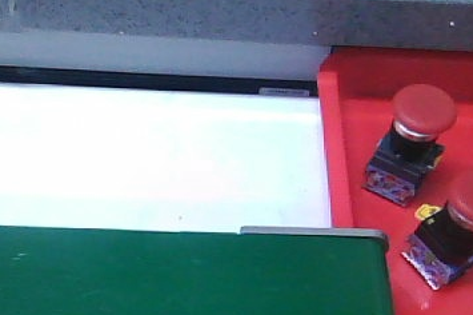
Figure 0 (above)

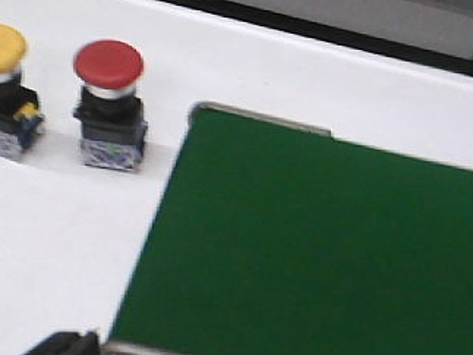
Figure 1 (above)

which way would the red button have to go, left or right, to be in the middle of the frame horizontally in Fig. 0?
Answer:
left
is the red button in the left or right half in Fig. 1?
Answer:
left
